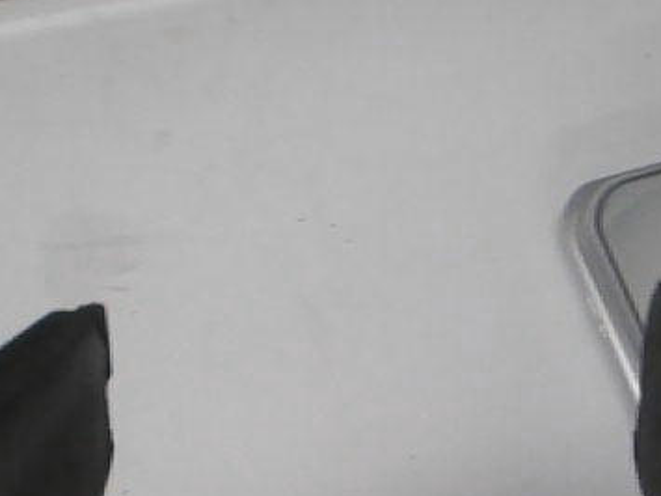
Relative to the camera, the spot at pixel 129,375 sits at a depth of 14.0 in.
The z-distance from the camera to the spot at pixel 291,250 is 14.6 in.
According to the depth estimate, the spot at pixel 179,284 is 14.4 in from the camera.
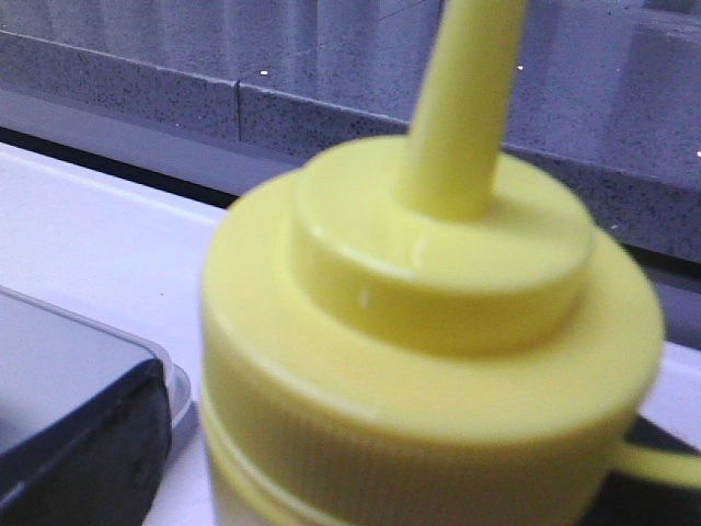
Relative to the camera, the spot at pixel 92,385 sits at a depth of 8.2 in.
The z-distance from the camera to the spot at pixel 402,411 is 2.0 in.
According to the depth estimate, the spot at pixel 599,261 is 2.7 in from the camera.
